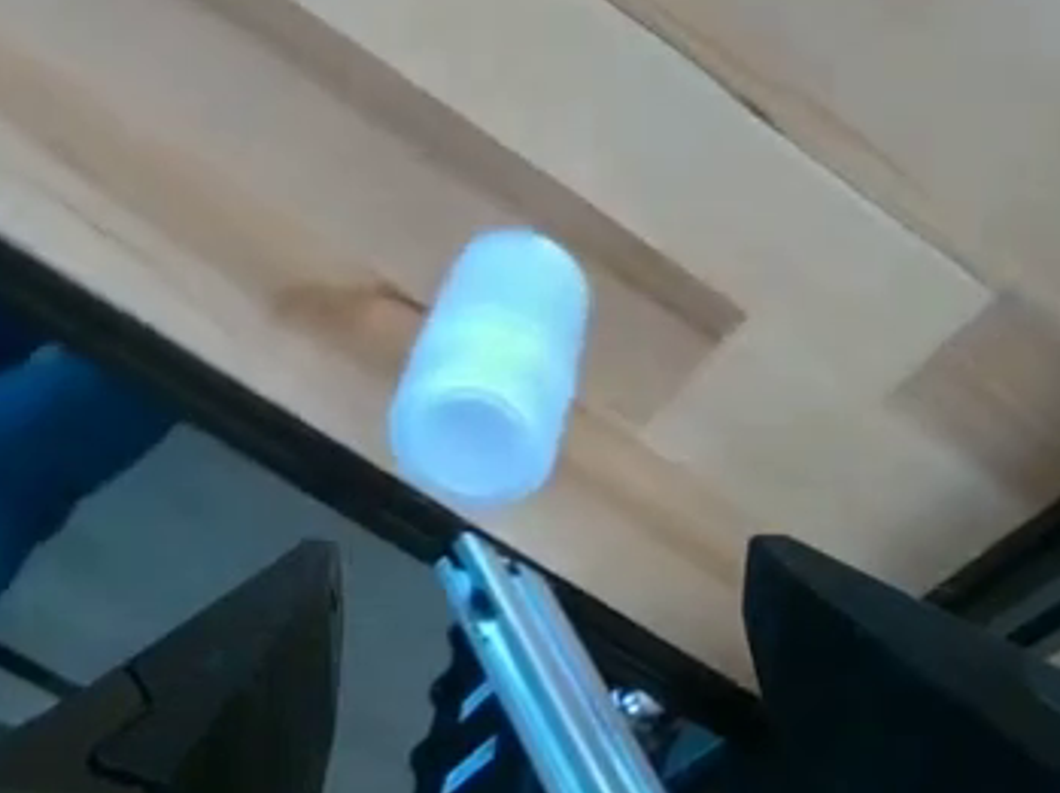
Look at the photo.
Input: Hey, how wide's the white-capped translucent plastic bottle (inches)? Tell me briefly.
Output: About 1.2 inches.
Input: What's the range from the camera to the white-capped translucent plastic bottle (inches)? Tell me briefly.
Output: Depth: 6.8 inches.
